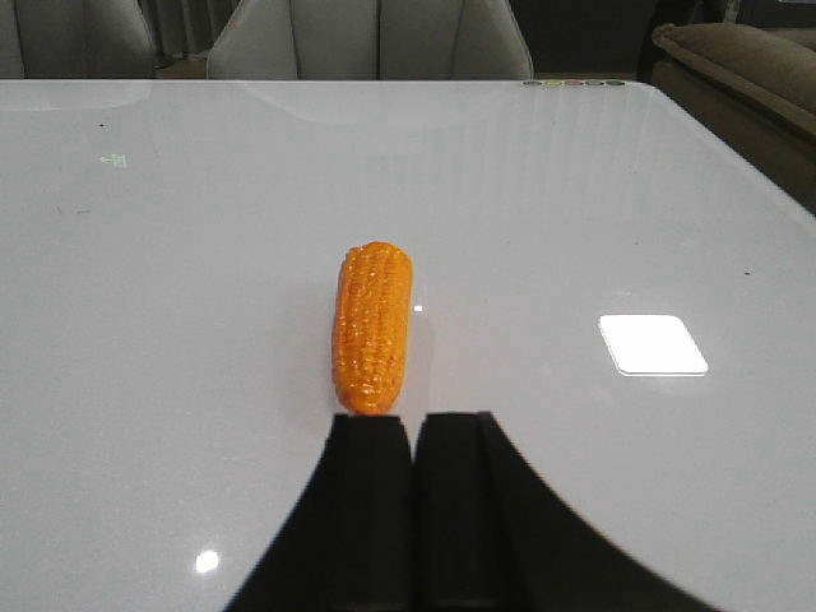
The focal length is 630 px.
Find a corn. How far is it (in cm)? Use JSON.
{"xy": [372, 327], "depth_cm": 33.3}
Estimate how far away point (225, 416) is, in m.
0.331
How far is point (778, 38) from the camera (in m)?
1.301
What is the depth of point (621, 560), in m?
0.073
